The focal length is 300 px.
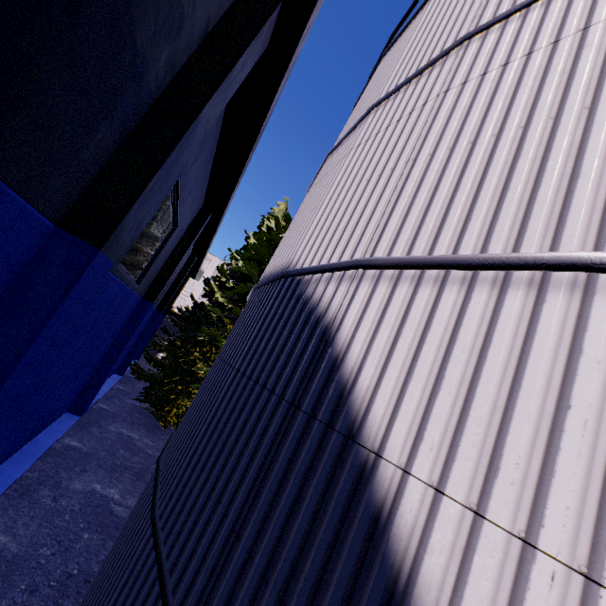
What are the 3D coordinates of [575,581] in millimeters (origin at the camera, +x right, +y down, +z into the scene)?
(1002, 1026, 1115)

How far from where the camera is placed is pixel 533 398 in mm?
1438

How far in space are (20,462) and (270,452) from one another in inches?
354

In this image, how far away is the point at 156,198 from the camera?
4.67 metres

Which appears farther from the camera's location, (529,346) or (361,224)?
(361,224)

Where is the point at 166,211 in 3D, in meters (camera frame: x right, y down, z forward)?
(-3.94, -2.63, 8.73)

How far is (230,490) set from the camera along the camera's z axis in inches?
98.0

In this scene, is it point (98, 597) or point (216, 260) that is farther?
point (216, 260)

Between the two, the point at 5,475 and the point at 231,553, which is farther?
the point at 5,475

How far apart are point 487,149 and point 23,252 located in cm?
458

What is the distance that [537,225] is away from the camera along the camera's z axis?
72.6 inches

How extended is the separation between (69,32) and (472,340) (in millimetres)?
3512

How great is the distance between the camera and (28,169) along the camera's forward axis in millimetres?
2617

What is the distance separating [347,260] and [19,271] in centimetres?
360

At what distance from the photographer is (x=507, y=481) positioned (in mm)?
1351

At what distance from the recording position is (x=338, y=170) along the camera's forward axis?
4551 millimetres

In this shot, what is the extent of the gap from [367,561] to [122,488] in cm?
981

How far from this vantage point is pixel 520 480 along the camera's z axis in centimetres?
133

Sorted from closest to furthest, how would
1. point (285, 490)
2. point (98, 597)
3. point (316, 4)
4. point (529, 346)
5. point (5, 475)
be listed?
point (529, 346) < point (285, 490) < point (98, 597) < point (316, 4) < point (5, 475)

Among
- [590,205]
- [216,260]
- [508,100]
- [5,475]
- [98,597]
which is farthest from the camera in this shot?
[216,260]

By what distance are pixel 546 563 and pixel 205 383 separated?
429 cm

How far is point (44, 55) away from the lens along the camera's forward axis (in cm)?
214

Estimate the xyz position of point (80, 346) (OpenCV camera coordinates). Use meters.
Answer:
(-5.71, 1.11, 7.80)
